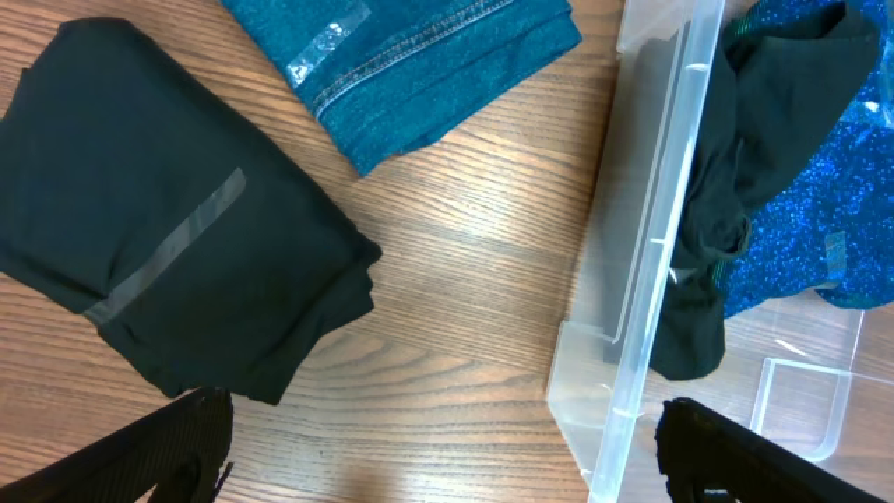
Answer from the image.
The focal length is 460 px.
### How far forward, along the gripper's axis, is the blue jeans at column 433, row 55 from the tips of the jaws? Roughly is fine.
About 234mm

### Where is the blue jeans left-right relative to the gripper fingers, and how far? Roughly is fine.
Left by 9mm

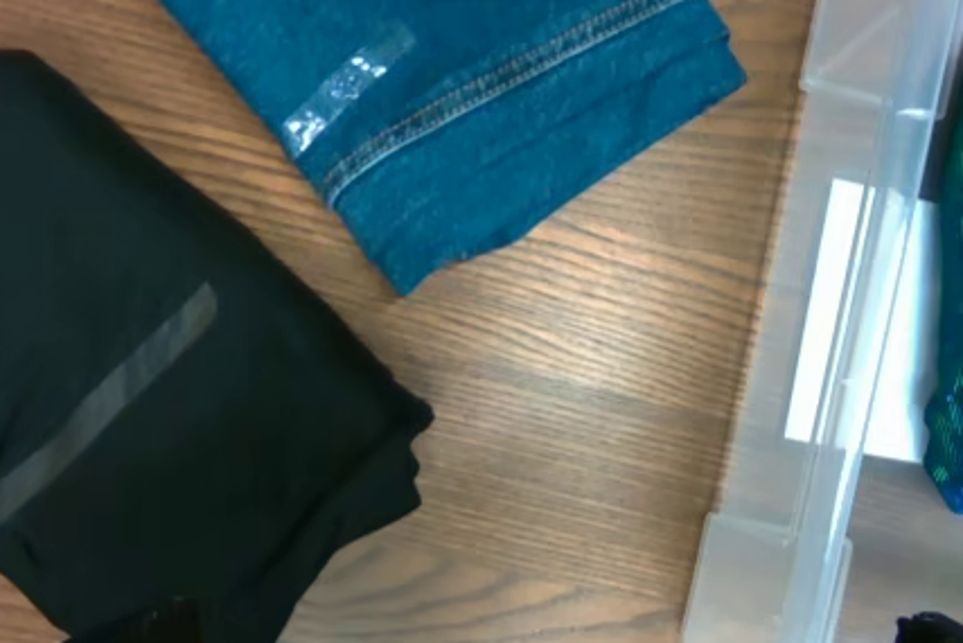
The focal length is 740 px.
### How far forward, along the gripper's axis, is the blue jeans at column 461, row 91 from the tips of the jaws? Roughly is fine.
About 236mm

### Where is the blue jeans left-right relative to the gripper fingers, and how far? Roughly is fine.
Left by 35mm

